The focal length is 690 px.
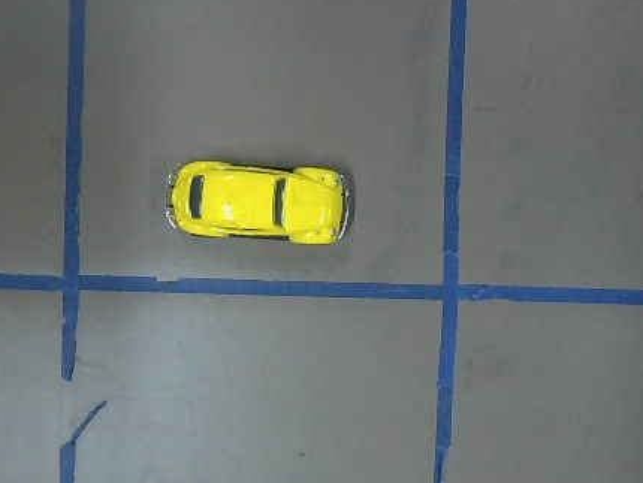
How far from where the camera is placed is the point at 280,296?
1.505 feet

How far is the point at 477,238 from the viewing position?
0.448 meters

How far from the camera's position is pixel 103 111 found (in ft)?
1.515

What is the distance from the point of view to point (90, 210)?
1.523ft

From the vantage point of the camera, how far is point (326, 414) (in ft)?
1.503

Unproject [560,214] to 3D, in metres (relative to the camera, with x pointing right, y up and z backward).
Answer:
(0.157, 0.018, -0.444)

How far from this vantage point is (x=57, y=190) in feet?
1.526

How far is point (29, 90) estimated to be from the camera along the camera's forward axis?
0.464 meters

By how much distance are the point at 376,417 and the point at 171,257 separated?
0.171 meters

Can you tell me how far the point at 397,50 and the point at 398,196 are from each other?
95 mm

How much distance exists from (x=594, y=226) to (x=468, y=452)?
172mm

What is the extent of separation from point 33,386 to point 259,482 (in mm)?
161

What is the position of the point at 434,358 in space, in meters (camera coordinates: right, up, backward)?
(0.075, -0.077, -0.453)

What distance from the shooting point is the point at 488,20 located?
0.444 m

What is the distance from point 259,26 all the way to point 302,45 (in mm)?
30

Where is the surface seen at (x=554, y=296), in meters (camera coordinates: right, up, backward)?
(0.154, -0.037, -0.446)

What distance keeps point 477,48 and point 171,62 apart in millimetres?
198

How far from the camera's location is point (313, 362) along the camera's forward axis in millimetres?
458
